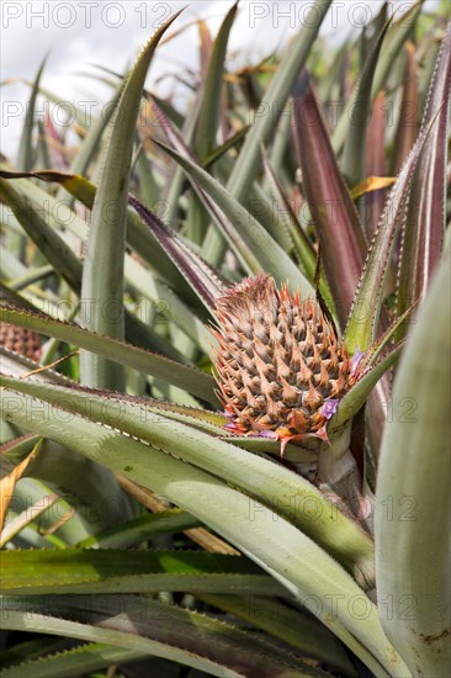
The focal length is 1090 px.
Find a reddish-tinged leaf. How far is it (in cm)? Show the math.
Pixel: (328, 201)
Endpoints: (301, 78), (345, 322)
Apparent size = sqrt((345 - 301)**2 + (322 - 78)**2) = 248 px
Real size ~ 21.0 cm
Distance from the camera = focal length * real size / apparent size = 1090 * 21.0 / 248 = 92.3 cm
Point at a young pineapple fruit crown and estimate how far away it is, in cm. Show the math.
Pixel: (279, 363)
Endpoints: (247, 279), (304, 434)
Apparent size = sqrt((304 - 247)**2 + (434 - 279)**2) = 165 px
Real size ~ 10.6 cm
Distance from the camera = focal length * real size / apparent size = 1090 * 10.6 / 165 = 70.0 cm
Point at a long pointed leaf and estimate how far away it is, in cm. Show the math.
Pixel: (113, 229)
Endpoints: (91, 385), (165, 22)
Apparent size = sqrt((165 - 91)**2 + (385 - 22)**2) = 370 px
Real size ~ 27.3 cm
Distance from the camera = focal length * real size / apparent size = 1090 * 27.3 / 370 = 80.4 cm
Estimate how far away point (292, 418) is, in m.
0.677
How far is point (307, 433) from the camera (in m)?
0.681
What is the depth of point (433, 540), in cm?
59.5
